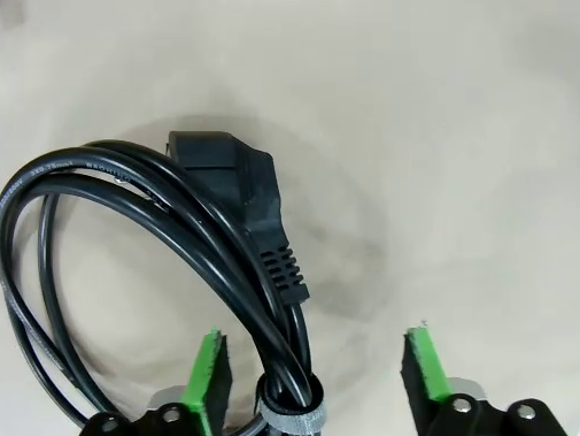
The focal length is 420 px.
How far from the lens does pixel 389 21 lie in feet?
0.456

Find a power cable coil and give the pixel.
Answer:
[250,205]

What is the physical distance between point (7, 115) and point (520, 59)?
21.4cm

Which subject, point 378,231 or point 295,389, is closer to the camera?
point 295,389

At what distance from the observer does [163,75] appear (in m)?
0.144

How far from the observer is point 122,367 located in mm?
181

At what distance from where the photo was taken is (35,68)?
141 mm

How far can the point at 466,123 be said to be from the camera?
0.492 ft

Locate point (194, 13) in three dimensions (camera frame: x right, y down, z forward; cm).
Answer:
(-3.6, -7.5, 13.8)

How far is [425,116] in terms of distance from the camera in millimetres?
149

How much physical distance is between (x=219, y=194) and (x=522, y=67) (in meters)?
0.128

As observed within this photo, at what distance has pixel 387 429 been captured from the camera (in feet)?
0.638

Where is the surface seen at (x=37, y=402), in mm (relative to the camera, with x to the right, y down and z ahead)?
(-146, 101, 189)

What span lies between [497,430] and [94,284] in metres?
0.163

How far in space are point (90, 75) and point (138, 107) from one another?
25 mm

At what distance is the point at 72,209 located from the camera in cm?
15.8

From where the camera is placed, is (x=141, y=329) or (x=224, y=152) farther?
(x=141, y=329)

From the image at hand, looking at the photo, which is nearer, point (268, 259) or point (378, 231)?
point (268, 259)
